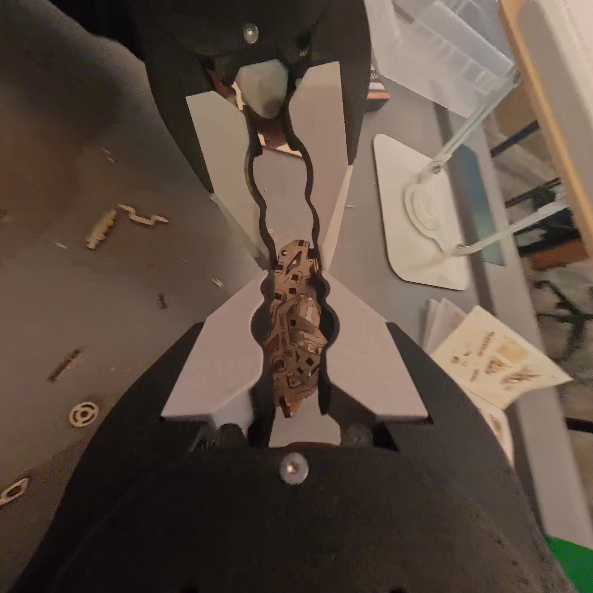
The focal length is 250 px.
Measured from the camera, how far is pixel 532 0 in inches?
8.37

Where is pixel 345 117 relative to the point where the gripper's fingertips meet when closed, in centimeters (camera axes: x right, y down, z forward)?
(2.2, -6.8, -3.8)

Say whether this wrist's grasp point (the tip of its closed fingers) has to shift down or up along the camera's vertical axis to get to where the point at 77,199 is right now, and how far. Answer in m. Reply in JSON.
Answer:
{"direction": "up", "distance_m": 0.053}

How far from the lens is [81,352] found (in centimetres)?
15.2

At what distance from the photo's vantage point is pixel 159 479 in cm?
4.8

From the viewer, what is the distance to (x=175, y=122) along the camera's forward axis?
11.5cm

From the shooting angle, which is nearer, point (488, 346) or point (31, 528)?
point (31, 528)

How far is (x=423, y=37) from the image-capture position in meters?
0.36

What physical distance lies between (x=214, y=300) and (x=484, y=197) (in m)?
0.55

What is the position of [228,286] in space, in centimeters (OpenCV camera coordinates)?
(-5.7, -0.9, 20.7)

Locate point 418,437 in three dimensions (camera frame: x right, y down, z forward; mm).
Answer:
(29, 33, 58)

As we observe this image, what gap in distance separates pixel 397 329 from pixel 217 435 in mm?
68

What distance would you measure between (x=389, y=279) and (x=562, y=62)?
0.22 meters

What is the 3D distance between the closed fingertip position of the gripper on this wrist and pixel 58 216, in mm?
164

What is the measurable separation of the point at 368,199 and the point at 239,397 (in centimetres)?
31.5

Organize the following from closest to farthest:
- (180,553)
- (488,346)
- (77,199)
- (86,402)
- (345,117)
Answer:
(180,553), (345,117), (86,402), (77,199), (488,346)

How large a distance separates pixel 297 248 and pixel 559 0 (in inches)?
12.22

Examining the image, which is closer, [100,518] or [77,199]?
[100,518]

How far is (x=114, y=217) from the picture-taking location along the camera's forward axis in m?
0.18

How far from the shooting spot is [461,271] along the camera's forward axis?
375 mm

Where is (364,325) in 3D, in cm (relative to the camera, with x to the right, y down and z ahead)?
(2.5, 1.1, 9.2)

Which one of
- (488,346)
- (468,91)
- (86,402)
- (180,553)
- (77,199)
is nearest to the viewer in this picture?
(180,553)

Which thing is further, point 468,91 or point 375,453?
point 468,91

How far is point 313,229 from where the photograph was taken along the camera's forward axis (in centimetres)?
14.6

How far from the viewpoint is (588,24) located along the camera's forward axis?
20.8cm

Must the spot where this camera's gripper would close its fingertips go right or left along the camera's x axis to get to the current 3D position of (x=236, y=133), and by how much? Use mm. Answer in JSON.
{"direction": "left", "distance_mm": 29}

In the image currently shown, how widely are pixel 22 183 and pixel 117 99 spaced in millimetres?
102
